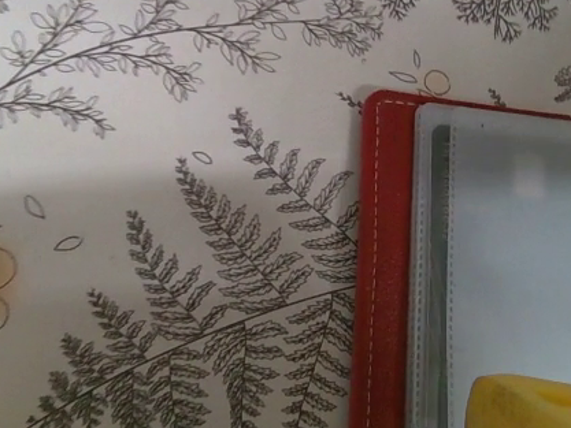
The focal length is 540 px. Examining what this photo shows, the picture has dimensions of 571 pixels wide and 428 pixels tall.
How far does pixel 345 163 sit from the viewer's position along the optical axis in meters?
0.141

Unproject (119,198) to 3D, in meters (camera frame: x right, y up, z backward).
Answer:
(-0.041, 0.004, -0.128)

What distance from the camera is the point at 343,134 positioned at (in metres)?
0.143

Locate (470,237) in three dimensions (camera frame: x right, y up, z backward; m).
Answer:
(0.046, -0.006, -0.138)

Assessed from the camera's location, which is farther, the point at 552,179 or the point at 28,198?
the point at 552,179

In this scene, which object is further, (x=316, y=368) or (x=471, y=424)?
(x=316, y=368)

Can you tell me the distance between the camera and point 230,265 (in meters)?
0.132

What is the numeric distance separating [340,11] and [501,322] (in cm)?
9.2

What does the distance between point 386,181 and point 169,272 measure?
0.059m

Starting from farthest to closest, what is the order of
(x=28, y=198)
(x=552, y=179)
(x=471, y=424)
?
1. (x=552, y=179)
2. (x=28, y=198)
3. (x=471, y=424)

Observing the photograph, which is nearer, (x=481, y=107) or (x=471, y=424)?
(x=471, y=424)

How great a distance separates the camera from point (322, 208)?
0.454 feet

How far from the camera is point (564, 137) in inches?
5.84

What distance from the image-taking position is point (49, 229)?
12.4 centimetres

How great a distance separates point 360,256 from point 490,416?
51 millimetres

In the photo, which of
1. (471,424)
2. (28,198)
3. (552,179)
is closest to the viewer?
(471,424)

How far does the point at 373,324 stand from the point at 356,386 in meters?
0.015

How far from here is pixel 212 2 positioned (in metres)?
0.141

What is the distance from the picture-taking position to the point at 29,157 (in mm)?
125

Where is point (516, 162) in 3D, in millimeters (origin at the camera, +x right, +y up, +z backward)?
(59, 14, -143)

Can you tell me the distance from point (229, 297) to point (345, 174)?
4.4 centimetres

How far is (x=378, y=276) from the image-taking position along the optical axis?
0.442 feet

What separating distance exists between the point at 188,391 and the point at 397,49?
0.105 m
